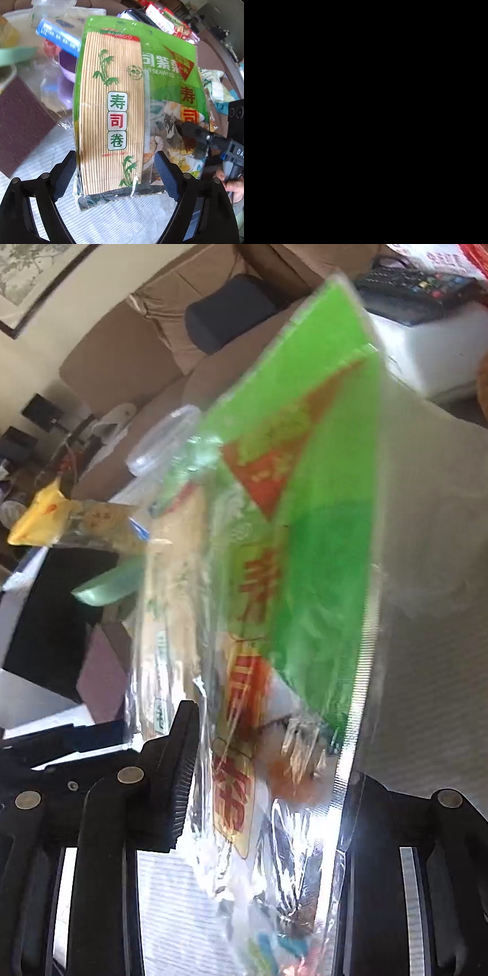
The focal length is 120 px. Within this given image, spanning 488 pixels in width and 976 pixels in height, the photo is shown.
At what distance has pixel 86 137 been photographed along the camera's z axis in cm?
10.0

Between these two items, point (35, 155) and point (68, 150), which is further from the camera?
point (68, 150)

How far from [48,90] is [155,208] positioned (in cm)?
30.4

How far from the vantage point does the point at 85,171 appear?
9.8cm

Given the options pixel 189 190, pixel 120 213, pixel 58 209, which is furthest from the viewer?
pixel 120 213

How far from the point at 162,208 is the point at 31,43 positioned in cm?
47.8

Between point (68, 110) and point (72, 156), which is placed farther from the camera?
point (68, 110)

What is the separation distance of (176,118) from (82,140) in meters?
0.12

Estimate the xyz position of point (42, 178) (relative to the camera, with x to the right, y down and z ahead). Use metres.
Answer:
(-0.053, 0.038, 0.058)

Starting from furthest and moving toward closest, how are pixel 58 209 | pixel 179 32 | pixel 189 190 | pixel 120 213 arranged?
pixel 179 32
pixel 120 213
pixel 58 209
pixel 189 190

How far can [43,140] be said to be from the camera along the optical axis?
0.13 m

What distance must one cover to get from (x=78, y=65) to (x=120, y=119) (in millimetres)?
68

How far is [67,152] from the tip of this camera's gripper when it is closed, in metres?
0.07

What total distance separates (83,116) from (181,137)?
0.13 meters

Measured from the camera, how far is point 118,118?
111mm

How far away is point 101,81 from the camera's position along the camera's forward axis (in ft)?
0.35

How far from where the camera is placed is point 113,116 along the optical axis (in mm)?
110

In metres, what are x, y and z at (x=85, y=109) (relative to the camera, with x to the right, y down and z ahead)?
(-0.033, -0.011, 0.100)

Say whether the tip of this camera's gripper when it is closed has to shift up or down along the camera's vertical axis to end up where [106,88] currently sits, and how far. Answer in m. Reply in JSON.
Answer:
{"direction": "up", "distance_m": 0.067}

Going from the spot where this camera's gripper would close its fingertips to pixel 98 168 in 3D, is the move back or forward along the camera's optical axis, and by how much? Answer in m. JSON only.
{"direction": "back", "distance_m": 0.028}

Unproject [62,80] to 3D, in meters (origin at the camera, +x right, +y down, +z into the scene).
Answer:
(-0.103, -0.073, 0.172)

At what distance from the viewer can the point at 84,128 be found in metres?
0.10

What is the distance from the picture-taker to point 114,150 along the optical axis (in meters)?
0.11

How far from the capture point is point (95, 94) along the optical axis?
10.4 centimetres

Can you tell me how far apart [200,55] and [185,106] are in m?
1.65

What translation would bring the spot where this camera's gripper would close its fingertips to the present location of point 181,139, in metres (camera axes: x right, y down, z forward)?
(0.092, -0.009, 0.017)
